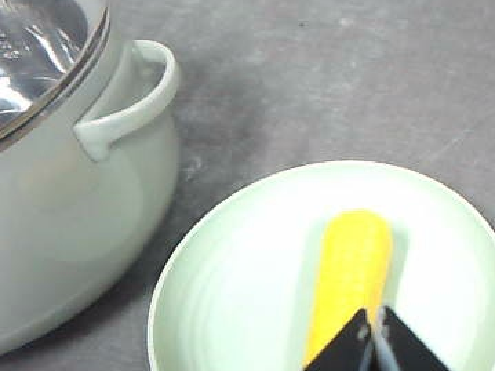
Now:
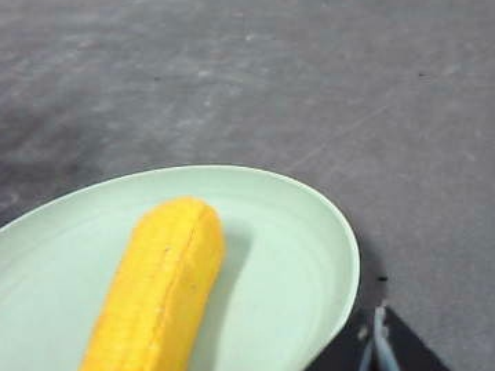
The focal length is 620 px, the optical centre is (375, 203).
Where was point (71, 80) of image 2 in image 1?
[221, 18]
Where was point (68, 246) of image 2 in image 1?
[258, 229]
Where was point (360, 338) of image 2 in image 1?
on the gripper
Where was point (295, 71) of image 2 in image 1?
[435, 27]
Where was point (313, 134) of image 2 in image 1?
[456, 114]
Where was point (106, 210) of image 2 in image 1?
[287, 197]
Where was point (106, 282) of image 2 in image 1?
[293, 267]
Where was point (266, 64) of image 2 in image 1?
[405, 14]
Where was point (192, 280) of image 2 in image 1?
[375, 293]
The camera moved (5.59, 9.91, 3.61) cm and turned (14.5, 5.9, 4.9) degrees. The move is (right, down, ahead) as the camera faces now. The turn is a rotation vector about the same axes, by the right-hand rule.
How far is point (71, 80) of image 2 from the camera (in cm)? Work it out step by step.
In image 1: (221, 18)
Lens distortion: small
Corrected for the turn = (221, 18) rotated by (-14.5, -5.9, -4.9) degrees = (150, 193)
Parallax in y = 193 − 80 = 113 px
Pixels from centre = 193 − 203 = -10 px
Depth = (focal length × move down − pixels from centre × move ahead) ÷ parallax = (620 × 9.91 − (-10) × 3.61) ÷ 113 = (6144.2 − (-36.1)) ÷ 113 = 6180.3 ÷ 113 = 54.7 cm
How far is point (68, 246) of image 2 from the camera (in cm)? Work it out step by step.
In image 1: (258, 229)
Lens distortion: small
Corrected for the turn = (258, 229) rotated by (-14.5, -5.9, -4.9) degrees = (193, 408)
Parallax in y = 408 − 246 = 162 px
Pixels from centre = 408 − 203 = 205 px
Depth = (focal length × move down − pixels from centre × move ahead) ÷ parallax = (620 × 9.91 − 205 × 3.61) ÷ 162 = (6144.2 − 740.05) ÷ 162 = 5404.15 ÷ 162 = 33.4 cm
